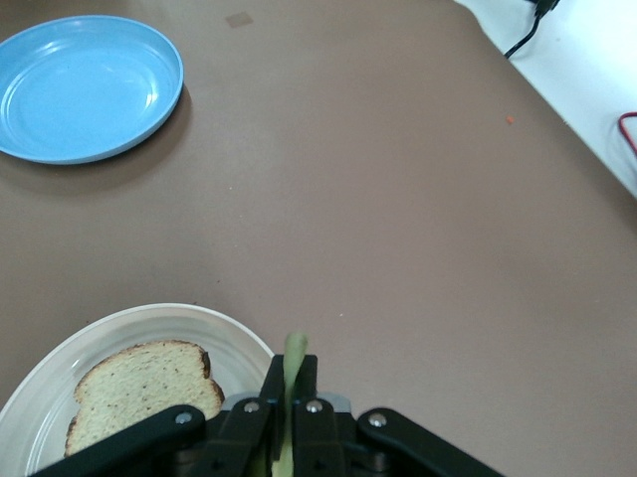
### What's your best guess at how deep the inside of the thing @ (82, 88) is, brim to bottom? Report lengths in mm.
20 mm

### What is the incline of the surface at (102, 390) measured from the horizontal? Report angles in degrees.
6 deg

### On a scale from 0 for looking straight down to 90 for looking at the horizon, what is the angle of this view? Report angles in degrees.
27 deg

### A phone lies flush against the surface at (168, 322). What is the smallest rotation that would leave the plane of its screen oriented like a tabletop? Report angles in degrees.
20 deg

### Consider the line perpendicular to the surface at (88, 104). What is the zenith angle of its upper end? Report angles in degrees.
1 deg

